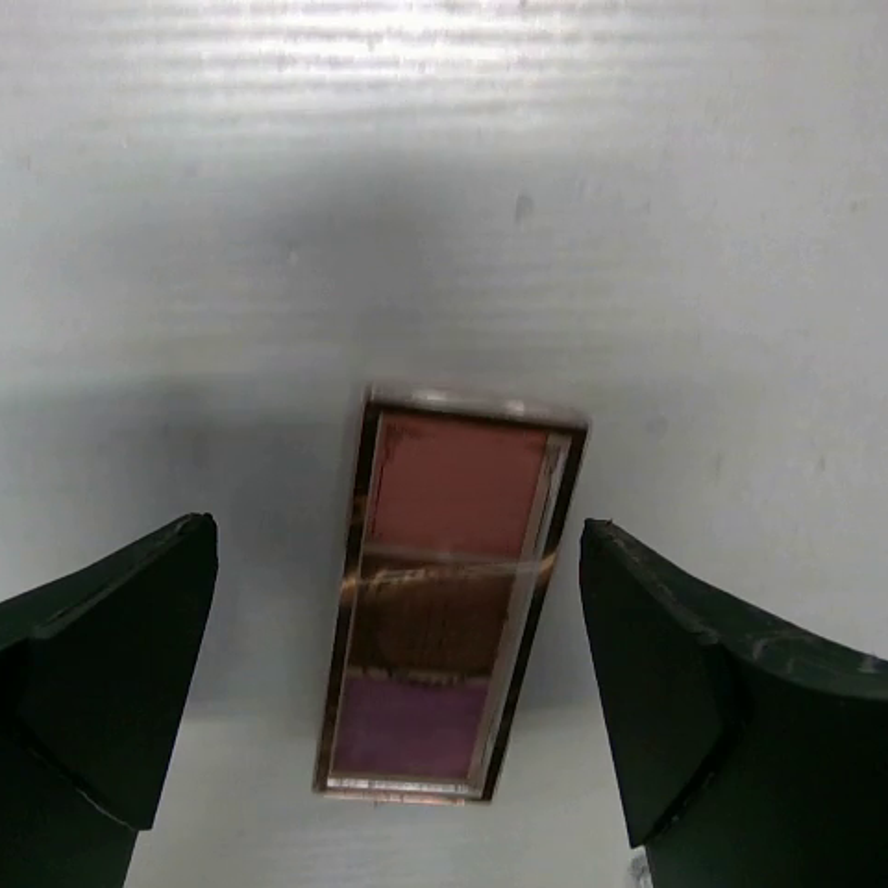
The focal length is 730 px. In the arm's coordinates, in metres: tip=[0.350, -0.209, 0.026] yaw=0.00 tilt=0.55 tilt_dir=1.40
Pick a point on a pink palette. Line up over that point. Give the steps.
Pink palette: pixel (443, 591)
Going straight down, the gripper lands at: (393, 521)
Gap right in the picture ≈ 0.011 m
Gap up in the picture ≈ -0.017 m
Picture right, in the arm's axes = (cos(yaw), sin(yaw)) = (cos(0.00), sin(0.00)) = (1.000, 0.000)
Picture up, in the arm's axes = (-sin(yaw), cos(yaw)) = (0.000, 1.000)
Move = gap right · picture right + gap up · picture up = 0.011 · (1.000, 0.000) + (-0.017) · (0.000, 1.000) = (0.011, -0.017) m
Target = tip + move = (0.350, -0.209) + (0.011, -0.017) = (0.361, -0.226) m
Distance to move = √(0.011² + (-0.017)²) = 0.02025 m
Lined up before the move (within 0.02 m)? 0.02025 ≥ 0.02, so no
